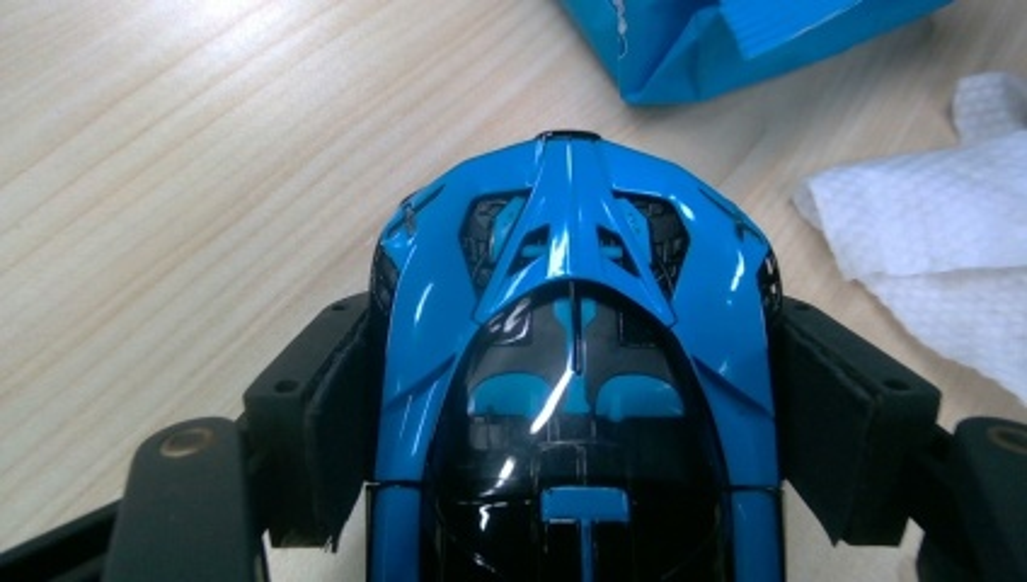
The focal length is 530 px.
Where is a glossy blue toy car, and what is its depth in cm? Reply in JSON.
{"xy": [575, 284], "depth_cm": 7.4}
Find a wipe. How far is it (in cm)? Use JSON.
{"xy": [919, 214], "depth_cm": 12.6}
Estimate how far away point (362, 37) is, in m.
0.15
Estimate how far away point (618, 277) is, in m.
0.07
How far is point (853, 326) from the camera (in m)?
0.13
